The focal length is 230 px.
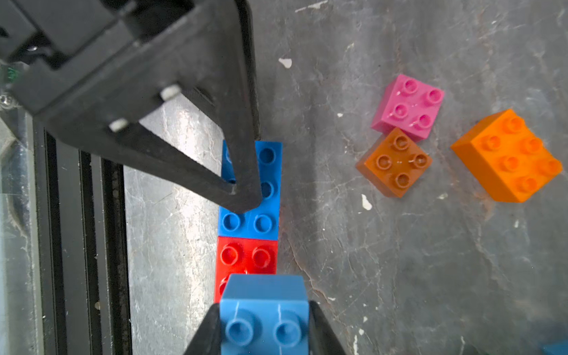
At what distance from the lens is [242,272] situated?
115 millimetres

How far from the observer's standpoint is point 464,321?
17.4 centimetres

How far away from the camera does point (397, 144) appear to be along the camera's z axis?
0.521 feet

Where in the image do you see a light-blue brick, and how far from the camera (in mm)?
(264,320), 78 mm

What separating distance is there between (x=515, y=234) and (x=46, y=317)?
36.0 cm

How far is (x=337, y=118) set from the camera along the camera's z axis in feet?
0.586

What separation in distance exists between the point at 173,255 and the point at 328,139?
5.76 inches

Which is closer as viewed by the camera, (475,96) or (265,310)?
(265,310)

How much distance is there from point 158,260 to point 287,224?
105mm

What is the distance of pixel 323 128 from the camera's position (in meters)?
0.178

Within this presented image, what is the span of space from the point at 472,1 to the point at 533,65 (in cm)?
6.1

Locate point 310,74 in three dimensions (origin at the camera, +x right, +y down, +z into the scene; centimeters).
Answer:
(1.9, -7.3, 17.9)

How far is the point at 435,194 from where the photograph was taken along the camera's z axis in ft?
0.583

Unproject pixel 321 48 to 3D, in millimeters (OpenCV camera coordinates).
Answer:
(27, -91, 181)

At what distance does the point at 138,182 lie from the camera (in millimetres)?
173

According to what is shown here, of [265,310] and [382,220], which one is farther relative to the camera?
[382,220]

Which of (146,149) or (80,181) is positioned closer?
(146,149)

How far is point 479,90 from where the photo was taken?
7.16 inches
